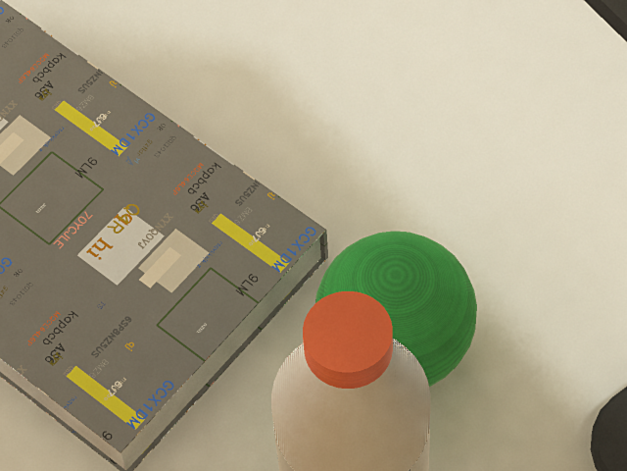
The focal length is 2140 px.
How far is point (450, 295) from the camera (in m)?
0.853
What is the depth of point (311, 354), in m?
0.707
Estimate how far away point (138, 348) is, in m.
0.882
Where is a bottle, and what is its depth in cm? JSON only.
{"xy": [351, 393], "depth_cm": 72.2}
